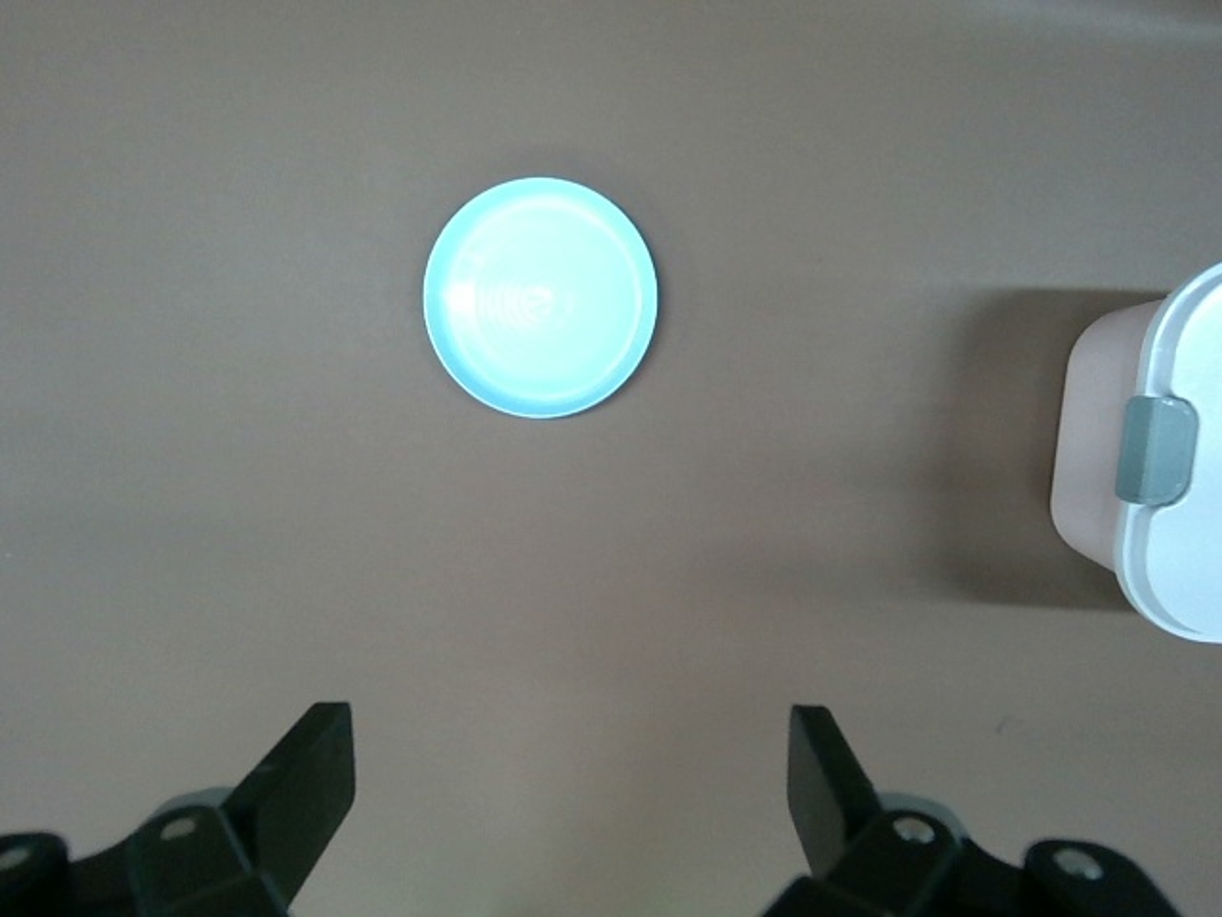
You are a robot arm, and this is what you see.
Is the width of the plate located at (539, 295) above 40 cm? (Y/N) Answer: N.
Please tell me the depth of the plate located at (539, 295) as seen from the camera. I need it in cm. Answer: ~59.0 cm.
